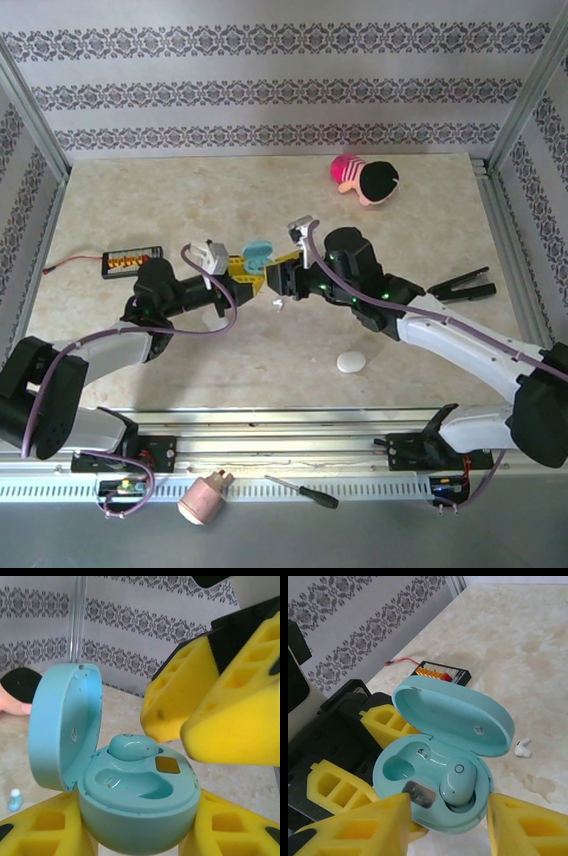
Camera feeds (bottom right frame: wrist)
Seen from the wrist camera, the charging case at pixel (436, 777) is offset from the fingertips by 6mm left.
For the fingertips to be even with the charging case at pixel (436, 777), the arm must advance 15mm.
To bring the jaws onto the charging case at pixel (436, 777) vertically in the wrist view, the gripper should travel 2mm up.
